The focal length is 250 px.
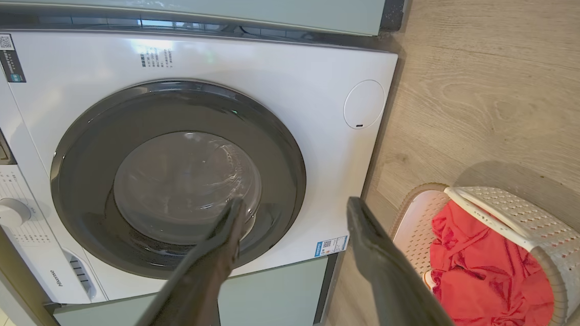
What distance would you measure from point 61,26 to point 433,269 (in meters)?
0.755

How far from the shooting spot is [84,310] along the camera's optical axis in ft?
2.029

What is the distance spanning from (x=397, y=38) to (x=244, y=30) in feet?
1.186

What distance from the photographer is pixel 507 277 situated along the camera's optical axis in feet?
1.117

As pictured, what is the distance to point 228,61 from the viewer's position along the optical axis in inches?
18.03

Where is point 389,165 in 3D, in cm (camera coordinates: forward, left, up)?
(65.4, -25.9, -0.7)

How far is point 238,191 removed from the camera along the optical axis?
0.611 meters

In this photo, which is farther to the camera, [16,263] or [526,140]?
[16,263]

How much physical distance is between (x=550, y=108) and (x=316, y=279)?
30.78 inches

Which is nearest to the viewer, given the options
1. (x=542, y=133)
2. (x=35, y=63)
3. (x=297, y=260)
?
(x=542, y=133)

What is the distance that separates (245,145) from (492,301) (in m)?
0.489

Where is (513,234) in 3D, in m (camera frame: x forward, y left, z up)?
(0.260, -0.240, -0.077)

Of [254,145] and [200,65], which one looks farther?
[254,145]

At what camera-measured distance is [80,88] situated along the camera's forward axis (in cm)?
40.9

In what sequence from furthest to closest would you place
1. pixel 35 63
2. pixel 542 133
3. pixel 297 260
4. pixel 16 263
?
1. pixel 297 260
2. pixel 16 263
3. pixel 35 63
4. pixel 542 133

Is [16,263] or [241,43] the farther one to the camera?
[16,263]

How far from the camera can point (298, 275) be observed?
0.834 m

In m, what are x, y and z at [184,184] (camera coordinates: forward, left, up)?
(0.565, 0.237, -0.048)

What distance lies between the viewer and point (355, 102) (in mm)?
581

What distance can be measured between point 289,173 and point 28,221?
536 mm

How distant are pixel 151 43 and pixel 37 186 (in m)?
0.349

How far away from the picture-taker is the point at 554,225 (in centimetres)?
29.6

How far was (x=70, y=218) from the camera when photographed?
478mm
